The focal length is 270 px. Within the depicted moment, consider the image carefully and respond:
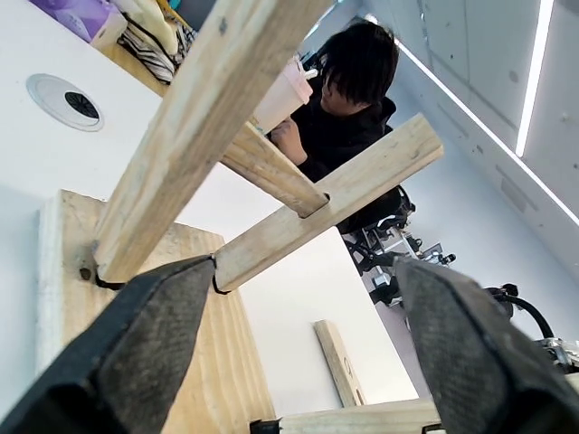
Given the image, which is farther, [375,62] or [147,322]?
[375,62]

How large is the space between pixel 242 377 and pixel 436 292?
0.555 ft

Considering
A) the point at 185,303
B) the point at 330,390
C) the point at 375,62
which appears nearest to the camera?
the point at 185,303

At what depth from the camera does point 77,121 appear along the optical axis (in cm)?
23.2

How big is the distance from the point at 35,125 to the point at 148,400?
0.241 metres

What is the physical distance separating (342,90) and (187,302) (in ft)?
3.060

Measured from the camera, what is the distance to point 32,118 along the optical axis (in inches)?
7.82

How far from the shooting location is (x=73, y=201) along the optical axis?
16.7 centimetres

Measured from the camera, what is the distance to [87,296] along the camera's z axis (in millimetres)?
143

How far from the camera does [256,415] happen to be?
189 mm

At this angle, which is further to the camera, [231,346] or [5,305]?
[231,346]

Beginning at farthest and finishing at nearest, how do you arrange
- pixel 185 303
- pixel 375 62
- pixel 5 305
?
pixel 375 62, pixel 5 305, pixel 185 303

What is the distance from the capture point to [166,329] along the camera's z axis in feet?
0.223

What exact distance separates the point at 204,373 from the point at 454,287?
0.162m

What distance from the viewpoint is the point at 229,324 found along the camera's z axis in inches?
8.49

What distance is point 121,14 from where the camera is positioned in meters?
0.329

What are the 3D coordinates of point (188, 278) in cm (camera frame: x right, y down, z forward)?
(-3.2, 1.2, 8.0)

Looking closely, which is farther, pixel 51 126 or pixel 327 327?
pixel 327 327

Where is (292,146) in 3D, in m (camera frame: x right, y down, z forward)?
(-0.016, -0.274, 0.817)

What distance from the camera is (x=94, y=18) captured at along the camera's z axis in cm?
31.2

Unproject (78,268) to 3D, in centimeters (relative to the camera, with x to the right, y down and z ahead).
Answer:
(-11.7, 1.7, 14.6)

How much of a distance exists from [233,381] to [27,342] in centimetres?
11.5
